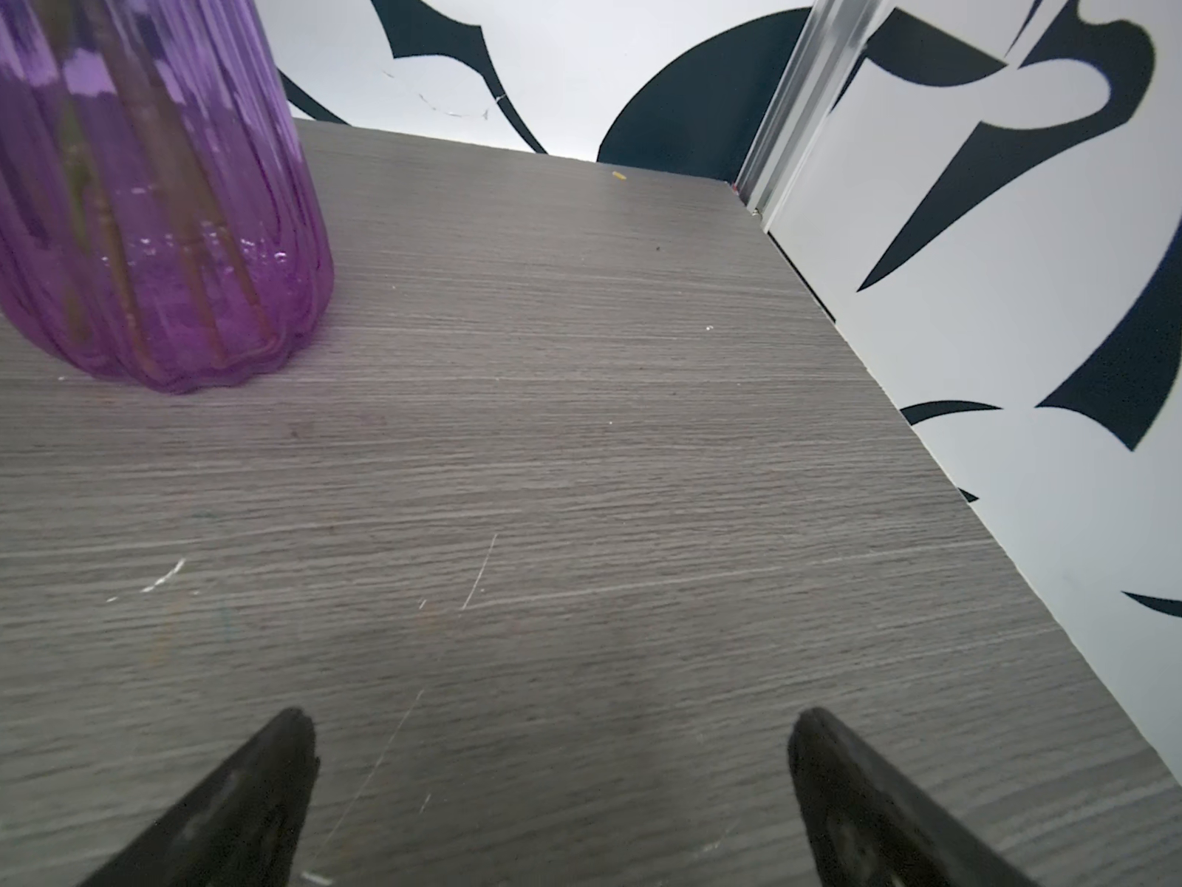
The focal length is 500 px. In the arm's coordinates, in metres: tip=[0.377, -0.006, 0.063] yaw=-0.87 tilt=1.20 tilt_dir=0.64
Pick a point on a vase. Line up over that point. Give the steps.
Vase: pixel (98, 121)
Where the gripper would land: (519, 790)
Offset right in the picture ≈ -0.125 m
Offset up in the picture ≈ 0.119 m
Picture right, in the arm's axes = (cos(yaw), sin(yaw)) = (cos(-0.87), sin(-0.87)) = (0.645, -0.764)
Picture up, in the arm's axes = (-sin(yaw), cos(yaw)) = (0.764, 0.645)
Move = offset right × picture right + offset up × picture up = -0.125 × (0.645, -0.764) + 0.119 × (0.764, 0.645) = (0.010, 0.172) m
Goal = tip + move = (0.377, -0.006) + (0.010, 0.172) = (0.387, 0.166) m
Length of the move = √(0.010² + 0.172²) = 0.172 m
Lined up to begin with (within 0.02 m)? 0.172 ≥ 0.02, so no
